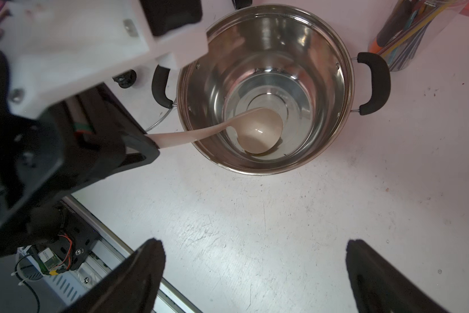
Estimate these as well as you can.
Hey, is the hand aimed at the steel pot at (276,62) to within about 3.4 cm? no
